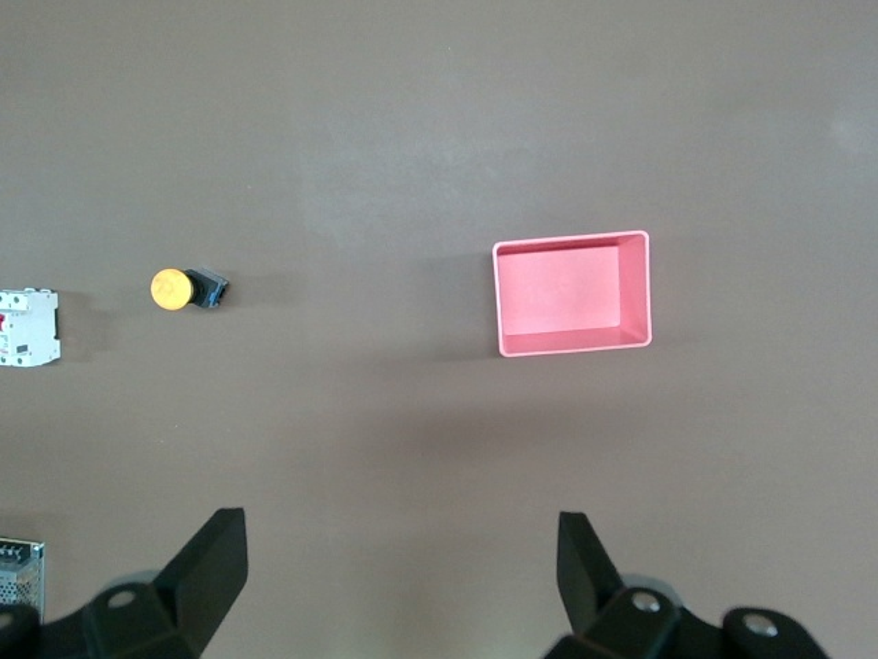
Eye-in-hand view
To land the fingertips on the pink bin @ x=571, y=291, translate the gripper 15.1 cm to the right, 5.5 cm up and 40.7 cm forward.
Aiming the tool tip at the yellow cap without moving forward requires 24.0 cm to the left and 6.1 cm up.
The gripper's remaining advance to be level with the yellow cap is 34.4 cm.
